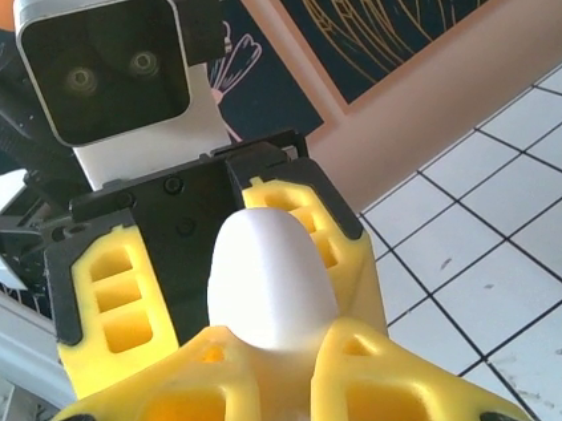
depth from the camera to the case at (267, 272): 9 cm
